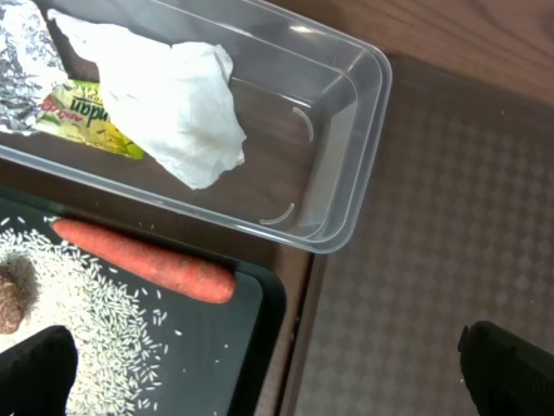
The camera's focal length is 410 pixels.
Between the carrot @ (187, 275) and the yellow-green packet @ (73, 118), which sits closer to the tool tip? It's the carrot.
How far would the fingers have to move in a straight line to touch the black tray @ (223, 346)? Approximately 22.8 cm.
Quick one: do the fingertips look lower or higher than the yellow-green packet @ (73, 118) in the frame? The fingertips are lower in the frame.
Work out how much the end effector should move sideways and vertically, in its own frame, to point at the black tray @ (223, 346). Move 3.5 cm left and 16.2 cm down.
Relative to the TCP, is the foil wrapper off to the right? No
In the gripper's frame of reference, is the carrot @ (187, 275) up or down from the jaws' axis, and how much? You'd move 9.9 cm down.
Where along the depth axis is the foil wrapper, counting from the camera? Somewhere near 28.1 cm.
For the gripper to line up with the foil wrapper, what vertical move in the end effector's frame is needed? It's 2.8 cm up.
